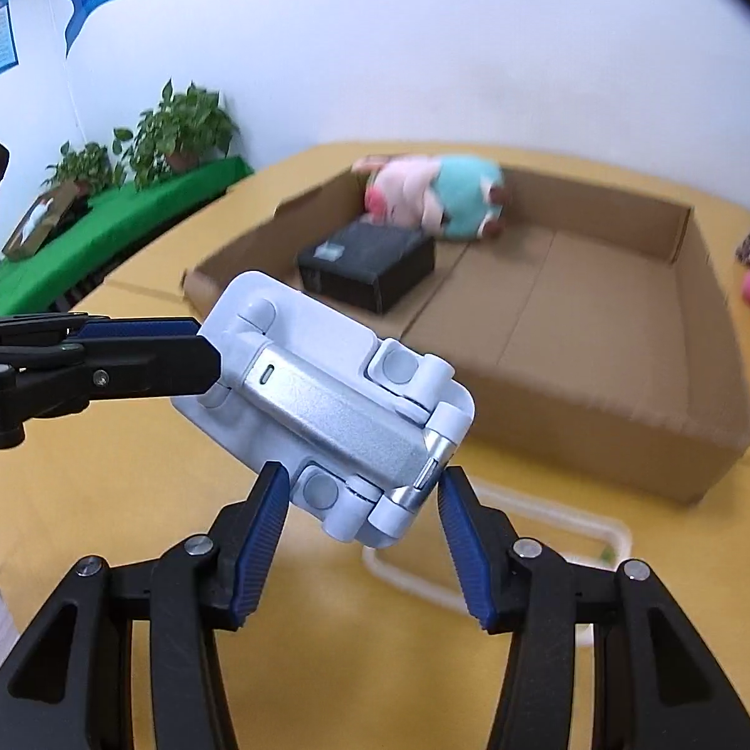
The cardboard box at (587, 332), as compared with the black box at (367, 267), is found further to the right in the image.
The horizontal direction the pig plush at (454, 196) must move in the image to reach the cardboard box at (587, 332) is right.
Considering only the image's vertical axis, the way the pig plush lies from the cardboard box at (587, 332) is up.
